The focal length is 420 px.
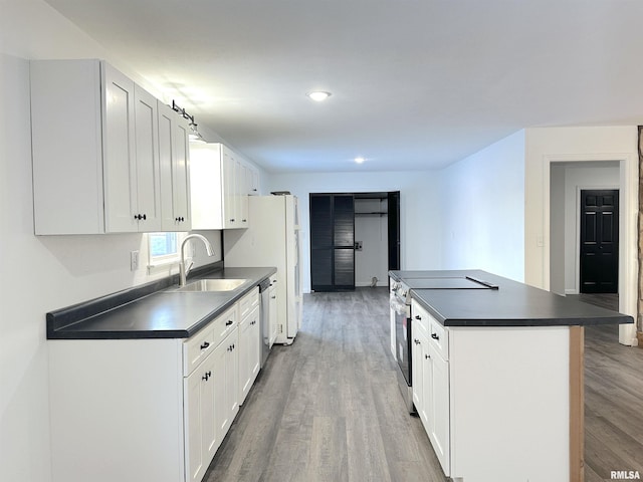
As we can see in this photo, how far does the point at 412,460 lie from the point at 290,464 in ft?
2.26

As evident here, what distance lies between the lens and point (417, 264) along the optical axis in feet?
27.0

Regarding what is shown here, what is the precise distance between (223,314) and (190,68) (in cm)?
156

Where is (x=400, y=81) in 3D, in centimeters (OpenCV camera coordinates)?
(55, -112, 295)

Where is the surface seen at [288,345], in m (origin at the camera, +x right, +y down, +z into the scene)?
(-0.36, 1.17, 4.66)

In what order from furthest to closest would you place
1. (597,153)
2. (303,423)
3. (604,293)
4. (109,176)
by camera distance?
1. (604,293)
2. (597,153)
3. (303,423)
4. (109,176)

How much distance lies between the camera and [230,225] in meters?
3.88

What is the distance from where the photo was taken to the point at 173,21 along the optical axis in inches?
80.9

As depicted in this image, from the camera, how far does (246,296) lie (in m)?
3.19

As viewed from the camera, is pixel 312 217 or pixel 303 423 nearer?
pixel 303 423

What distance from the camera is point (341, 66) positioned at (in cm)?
265

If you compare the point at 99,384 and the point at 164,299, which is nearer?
the point at 99,384

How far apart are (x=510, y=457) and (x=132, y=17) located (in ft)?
9.13

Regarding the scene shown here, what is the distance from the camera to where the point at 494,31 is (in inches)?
86.2

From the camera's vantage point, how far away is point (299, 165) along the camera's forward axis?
23.3 ft

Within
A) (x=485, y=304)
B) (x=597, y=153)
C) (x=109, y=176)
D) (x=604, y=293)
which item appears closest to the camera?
(x=109, y=176)

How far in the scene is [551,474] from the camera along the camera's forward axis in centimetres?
200

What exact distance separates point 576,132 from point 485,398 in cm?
378

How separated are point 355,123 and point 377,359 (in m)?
2.34

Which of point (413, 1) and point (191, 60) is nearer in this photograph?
point (413, 1)

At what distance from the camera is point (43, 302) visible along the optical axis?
1850mm

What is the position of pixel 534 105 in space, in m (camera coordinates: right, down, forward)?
(1.84, -1.17, 3.62)

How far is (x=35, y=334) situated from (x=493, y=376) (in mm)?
2077
